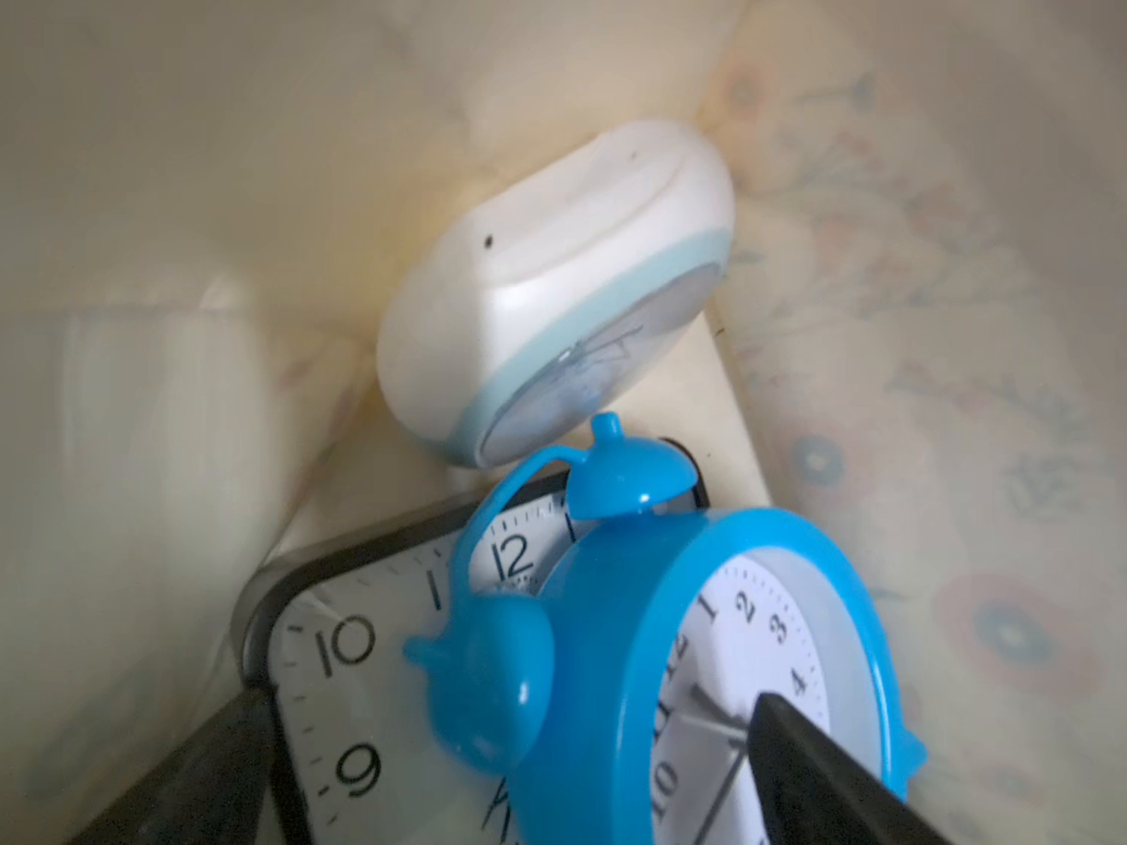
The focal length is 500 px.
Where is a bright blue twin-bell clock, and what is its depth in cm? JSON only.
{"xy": [758, 583], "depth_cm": 13.7}
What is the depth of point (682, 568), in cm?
10.8
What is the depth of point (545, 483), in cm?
13.7
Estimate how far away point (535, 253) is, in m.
0.08
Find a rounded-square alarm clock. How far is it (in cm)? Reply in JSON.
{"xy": [569, 278], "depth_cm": 8.4}
